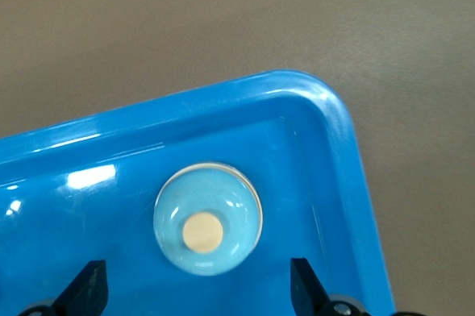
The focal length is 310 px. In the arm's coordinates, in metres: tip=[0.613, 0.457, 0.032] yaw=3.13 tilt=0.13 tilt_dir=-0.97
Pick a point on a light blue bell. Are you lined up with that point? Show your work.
Light blue bell: at (206, 228)
Where the gripper would land: (198, 264)
Gap right in the image ~ 0.006 m
Gap up in the image ~ 0.022 m
Image right, in the arm's axes = (cos(yaw), sin(yaw)) = (cos(3.13), sin(3.13)) = (-1.000, 0.012)
Image up, in the arm's axes = (-sin(yaw), cos(yaw)) = (-0.012, -1.000)
Move = gap right * image right + gap up * image up = 0.006 * (-1.000, 0.012) + 0.022 * (-0.012, -1.000) = (-0.006, -0.022) m
Goal = tip + move = (0.613, 0.457) + (-0.006, -0.022) = (0.607, 0.435) m
Length of the move = sqrt((-0.006)**2 + (-0.022)**2) = 0.023 m
Lined up (within 0.02 m)? 0.023 >= 0.02, so no
